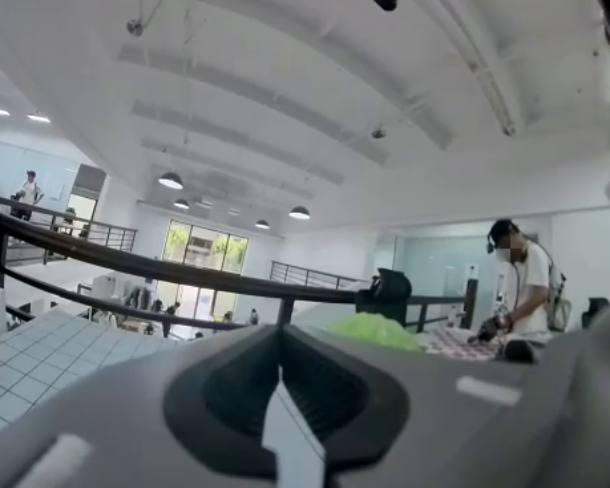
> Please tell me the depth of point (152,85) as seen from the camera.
2.26 m
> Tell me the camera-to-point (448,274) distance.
4.58 m
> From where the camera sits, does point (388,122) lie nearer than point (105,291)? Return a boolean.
True
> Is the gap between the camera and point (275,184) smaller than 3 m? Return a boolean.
False
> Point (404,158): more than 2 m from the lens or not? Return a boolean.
True
